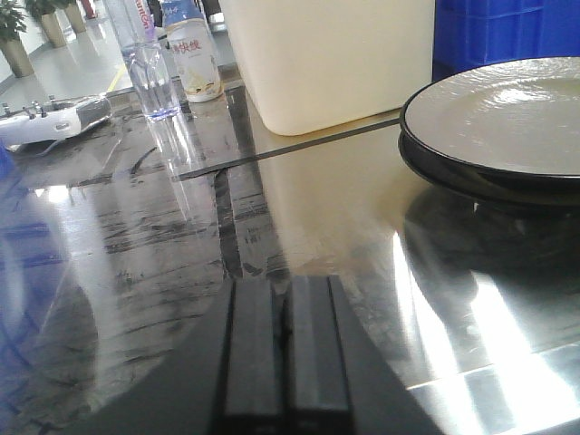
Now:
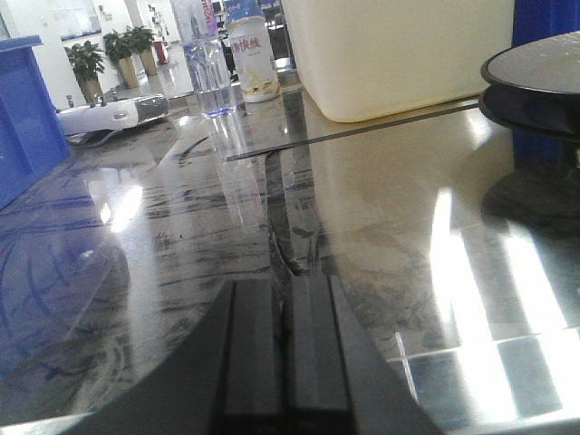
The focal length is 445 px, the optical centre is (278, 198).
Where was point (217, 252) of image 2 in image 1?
[178, 293]
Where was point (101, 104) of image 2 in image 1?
[42, 114]
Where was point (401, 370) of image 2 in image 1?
hidden
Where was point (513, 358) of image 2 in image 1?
[417, 395]
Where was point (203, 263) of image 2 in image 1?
[166, 305]
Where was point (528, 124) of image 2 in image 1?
[436, 176]
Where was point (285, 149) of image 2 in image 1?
[232, 168]
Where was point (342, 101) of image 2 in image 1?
[282, 118]
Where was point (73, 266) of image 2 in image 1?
[42, 312]
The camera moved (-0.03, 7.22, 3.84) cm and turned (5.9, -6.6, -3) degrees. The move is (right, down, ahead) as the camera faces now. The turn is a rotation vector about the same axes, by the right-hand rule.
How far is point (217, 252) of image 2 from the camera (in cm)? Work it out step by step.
Same point in image 1: (178, 293)
Lens distortion: small
With the camera's turn undone = (178, 293) rotated by (-5.9, 6.6, 3) degrees = (223, 336)
Shift in y = 336 − 252 = 84 px
Pixels from centre = 336 − 198 = 138 px
Depth = (focal length × move down − pixels from centre × move ahead) / shift = (445 × 7.22 − 138 × 3.84) / 84 = (3212.9 − 529.92) / 84 = 2682.98 / 84 = 31.9 cm
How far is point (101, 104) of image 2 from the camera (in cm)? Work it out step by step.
Same point in image 1: (42, 114)
Lens distortion: small
With the camera's turn undone = (42, 114) rotated by (-5.9, 6.6, 3) degrees = (110, 154)
Shift in y = 154 − 104 = 50 px
Pixels from centre = 154 − 198 = -44 px
Depth = (focal length × move down − pixels from centre × move ahead) / shift = (445 × 7.22 − (-44) × 3.84) / 50 = (3212.9 − (-168.96)) / 50 = 3381.86 / 50 = 67.6 cm
